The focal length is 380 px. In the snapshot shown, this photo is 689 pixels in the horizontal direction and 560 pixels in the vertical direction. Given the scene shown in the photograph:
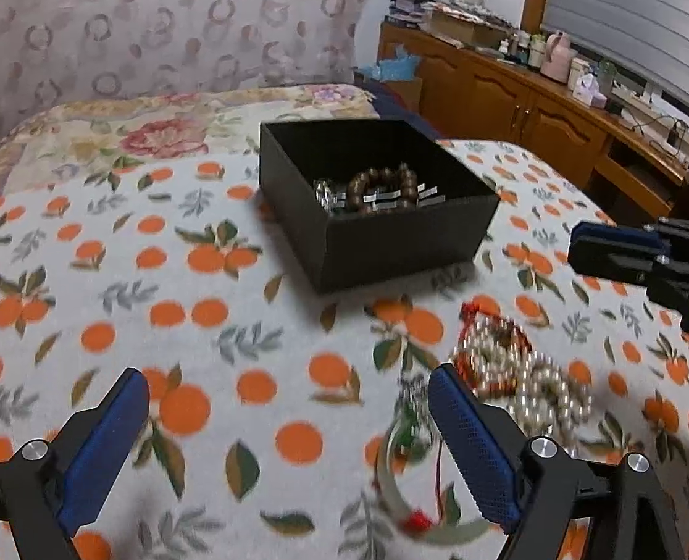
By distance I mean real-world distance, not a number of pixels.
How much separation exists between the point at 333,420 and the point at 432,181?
0.199 metres

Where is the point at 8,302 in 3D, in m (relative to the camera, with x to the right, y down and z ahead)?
(-0.210, 0.017, 0.170)

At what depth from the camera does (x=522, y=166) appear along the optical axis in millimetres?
432

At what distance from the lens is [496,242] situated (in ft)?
0.969

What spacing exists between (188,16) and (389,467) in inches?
81.56

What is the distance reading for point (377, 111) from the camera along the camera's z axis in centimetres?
124.6

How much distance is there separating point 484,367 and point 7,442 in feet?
0.818

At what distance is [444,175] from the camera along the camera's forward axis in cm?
27.5

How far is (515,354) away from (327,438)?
12.0cm

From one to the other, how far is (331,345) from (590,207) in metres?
0.388

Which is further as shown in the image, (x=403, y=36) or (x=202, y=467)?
(x=403, y=36)

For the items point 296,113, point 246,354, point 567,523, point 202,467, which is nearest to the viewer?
point 567,523

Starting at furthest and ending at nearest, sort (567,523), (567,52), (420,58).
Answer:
(420,58) → (567,52) → (567,523)

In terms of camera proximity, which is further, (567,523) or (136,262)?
(136,262)

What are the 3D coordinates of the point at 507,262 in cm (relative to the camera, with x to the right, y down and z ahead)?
(12.9, -1.2, 28.0)

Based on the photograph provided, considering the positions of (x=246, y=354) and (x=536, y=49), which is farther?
(x=536, y=49)

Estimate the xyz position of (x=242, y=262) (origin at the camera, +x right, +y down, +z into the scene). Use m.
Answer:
(-0.064, -0.011, 0.233)

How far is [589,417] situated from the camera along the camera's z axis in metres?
0.188

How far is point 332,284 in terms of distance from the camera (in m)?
0.220

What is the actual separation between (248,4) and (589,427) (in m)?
2.135

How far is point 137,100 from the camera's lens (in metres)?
1.092

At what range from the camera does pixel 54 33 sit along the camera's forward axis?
1.142 metres

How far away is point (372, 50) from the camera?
204.5cm
